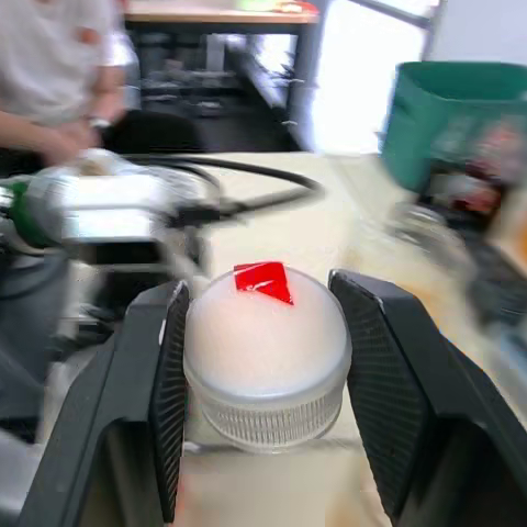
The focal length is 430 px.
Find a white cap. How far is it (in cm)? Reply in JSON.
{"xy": [266, 351], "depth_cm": 8.2}
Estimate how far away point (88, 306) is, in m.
0.212
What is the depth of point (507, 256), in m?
0.554
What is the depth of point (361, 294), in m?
0.084
